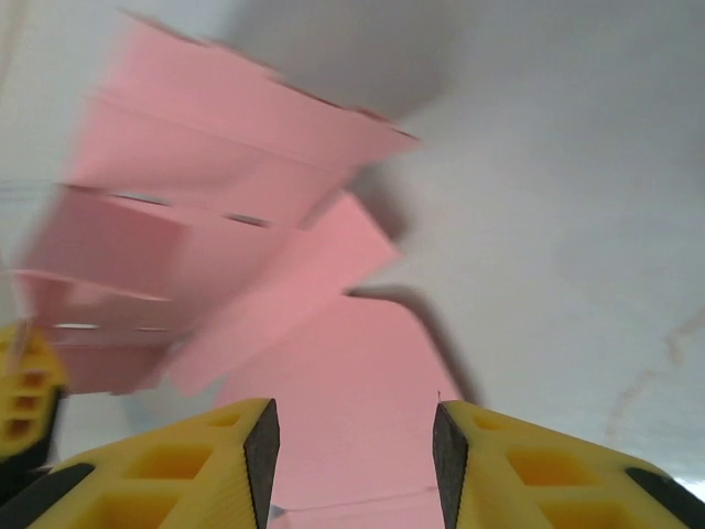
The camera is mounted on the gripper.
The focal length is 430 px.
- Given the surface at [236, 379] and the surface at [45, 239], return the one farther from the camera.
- The surface at [236, 379]
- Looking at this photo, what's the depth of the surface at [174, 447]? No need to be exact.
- 7 cm
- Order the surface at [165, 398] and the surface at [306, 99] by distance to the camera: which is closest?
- The surface at [306, 99]
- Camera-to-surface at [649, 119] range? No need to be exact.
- 13 cm
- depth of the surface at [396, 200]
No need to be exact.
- 19 cm
